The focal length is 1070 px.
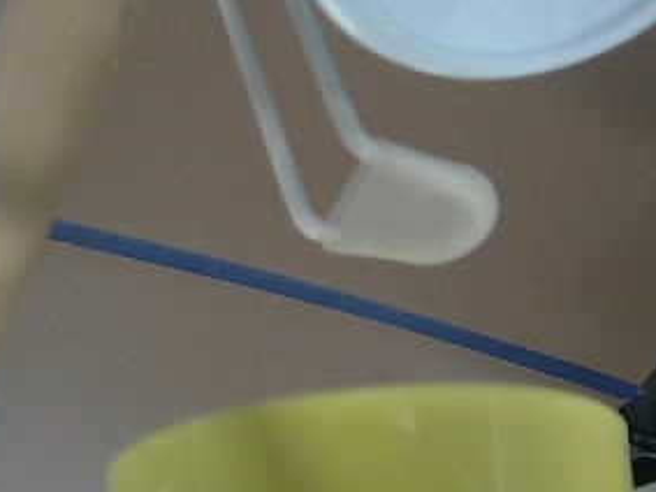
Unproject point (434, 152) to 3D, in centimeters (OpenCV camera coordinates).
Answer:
(3.6, -3.2, 36.6)

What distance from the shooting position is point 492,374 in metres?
0.466

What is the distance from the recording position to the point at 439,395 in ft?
0.411

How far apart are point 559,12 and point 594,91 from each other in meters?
0.229

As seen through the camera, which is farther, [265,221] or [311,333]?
[311,333]

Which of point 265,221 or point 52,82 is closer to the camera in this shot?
point 52,82

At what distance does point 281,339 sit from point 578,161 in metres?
0.134

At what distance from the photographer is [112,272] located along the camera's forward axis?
38.4cm

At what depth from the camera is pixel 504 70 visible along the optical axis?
145 mm

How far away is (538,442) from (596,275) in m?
0.306

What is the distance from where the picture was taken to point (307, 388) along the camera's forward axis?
1.483 feet

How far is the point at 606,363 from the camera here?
1.546 ft

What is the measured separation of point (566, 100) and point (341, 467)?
0.259 meters

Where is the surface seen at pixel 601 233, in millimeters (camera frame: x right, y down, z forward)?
(104, -5, 409)

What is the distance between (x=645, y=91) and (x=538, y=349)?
13.6cm

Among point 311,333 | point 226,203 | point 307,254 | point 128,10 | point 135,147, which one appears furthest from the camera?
point 311,333

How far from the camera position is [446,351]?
44.8cm

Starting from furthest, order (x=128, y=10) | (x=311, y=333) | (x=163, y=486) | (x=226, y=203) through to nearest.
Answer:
1. (x=311, y=333)
2. (x=226, y=203)
3. (x=163, y=486)
4. (x=128, y=10)

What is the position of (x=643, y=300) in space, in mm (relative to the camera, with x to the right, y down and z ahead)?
(129, 23, 443)

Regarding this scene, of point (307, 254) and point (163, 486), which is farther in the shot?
point (307, 254)

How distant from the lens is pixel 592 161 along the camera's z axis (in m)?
0.381

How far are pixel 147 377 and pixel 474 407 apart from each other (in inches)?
12.53

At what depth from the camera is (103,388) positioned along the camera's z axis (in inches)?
16.94
